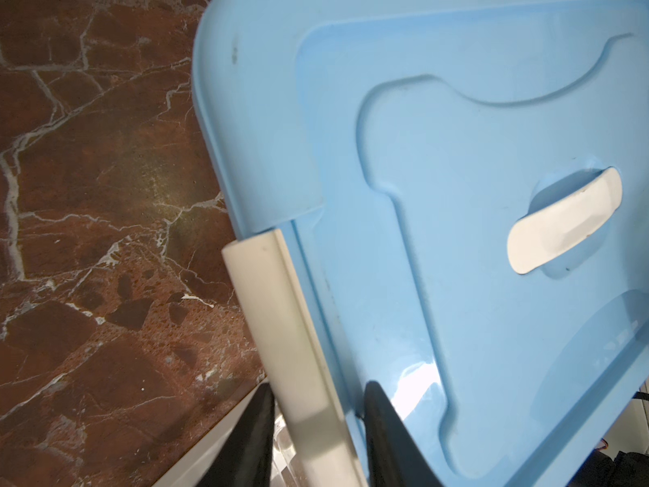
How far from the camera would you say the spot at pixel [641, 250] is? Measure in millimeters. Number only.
183

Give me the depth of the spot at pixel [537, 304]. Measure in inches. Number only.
5.5

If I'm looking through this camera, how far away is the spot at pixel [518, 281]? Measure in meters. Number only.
0.134

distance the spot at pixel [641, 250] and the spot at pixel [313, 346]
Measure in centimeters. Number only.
23.6

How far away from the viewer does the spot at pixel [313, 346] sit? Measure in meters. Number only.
0.082

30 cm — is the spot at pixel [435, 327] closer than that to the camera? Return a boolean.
true

